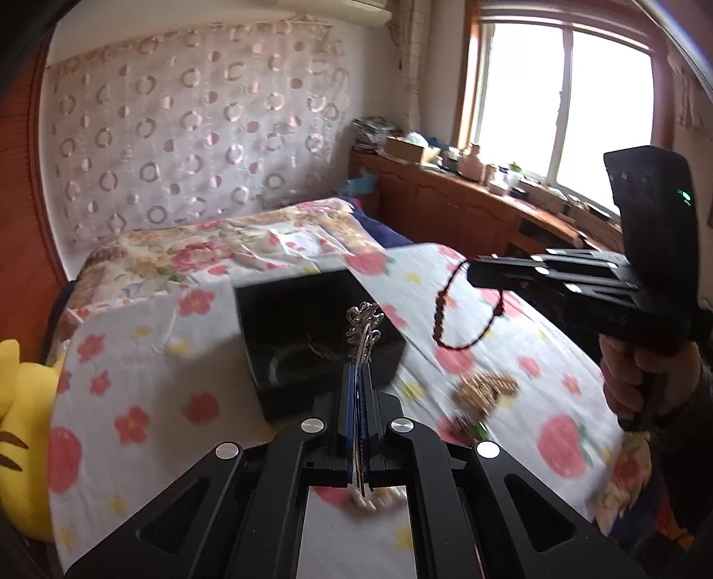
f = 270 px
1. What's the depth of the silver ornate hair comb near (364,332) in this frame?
That's 138 mm.
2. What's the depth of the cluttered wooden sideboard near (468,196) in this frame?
That's 1348 mm.
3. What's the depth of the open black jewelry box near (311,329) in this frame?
That's 289 mm.
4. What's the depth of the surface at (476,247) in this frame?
That's 1404 mm.
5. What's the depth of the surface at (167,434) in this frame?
That's 178 mm.
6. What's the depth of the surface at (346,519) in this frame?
That's 151 mm.
